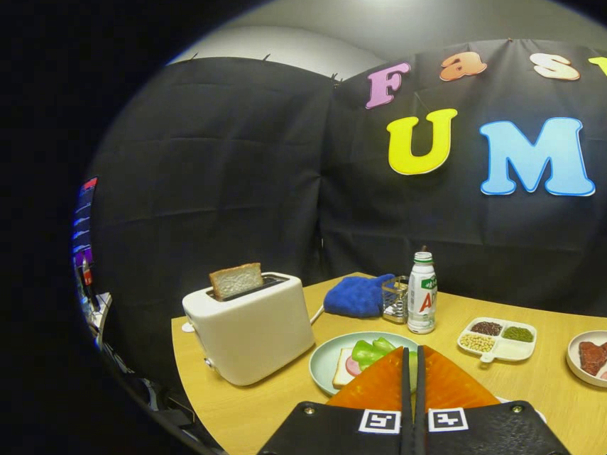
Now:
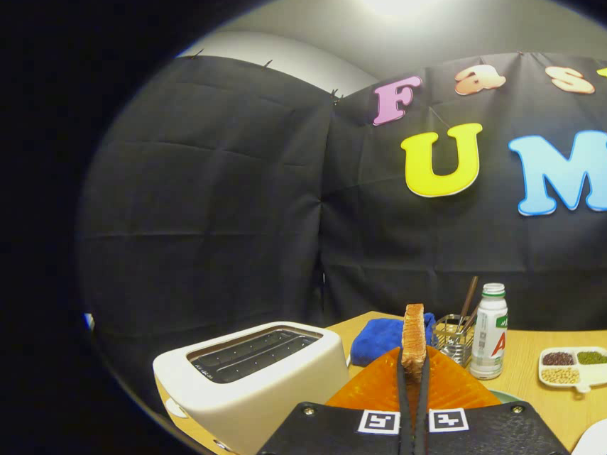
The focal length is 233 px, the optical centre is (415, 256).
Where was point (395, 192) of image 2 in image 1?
[380, 169]
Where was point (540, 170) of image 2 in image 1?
[505, 153]
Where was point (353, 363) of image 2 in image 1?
[325, 310]
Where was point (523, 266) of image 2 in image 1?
[481, 240]
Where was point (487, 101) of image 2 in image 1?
[466, 87]
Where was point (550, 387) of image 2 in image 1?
[463, 351]
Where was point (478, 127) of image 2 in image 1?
[454, 112]
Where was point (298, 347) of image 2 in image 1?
[271, 285]
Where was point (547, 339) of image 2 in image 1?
[490, 310]
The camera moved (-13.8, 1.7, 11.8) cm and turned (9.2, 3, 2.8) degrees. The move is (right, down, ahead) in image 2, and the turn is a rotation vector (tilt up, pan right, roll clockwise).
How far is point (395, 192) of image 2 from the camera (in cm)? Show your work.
Same point in image 1: (380, 169)
Lens distortion: too large to triangulate
Estimated depth ≈ 83.4 cm
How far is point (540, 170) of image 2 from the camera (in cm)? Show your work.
Same point in image 1: (505, 153)
Lens distortion: too large to triangulate
Estimated depth ≈ 57.3 cm
